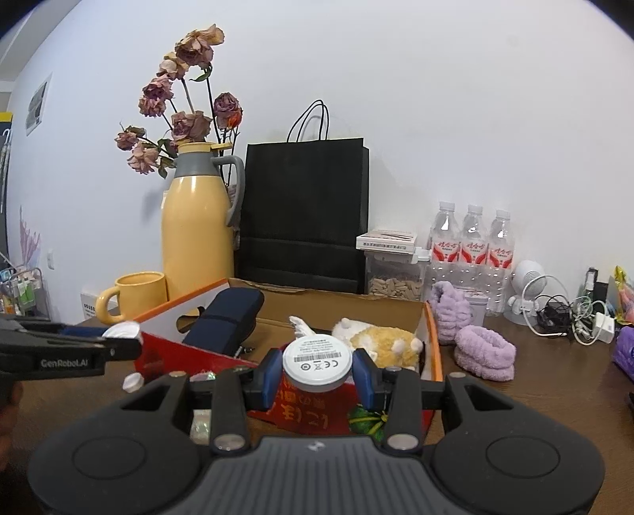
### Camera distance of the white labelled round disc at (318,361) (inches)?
about 5.2 in

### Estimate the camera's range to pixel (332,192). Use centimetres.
about 52.3 cm

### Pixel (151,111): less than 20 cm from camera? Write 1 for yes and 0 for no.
0

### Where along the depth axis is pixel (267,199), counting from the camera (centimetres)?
about 57.2 cm

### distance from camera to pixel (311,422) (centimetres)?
about 23.5 cm

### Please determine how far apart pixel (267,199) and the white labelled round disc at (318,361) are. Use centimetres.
about 49.8 cm

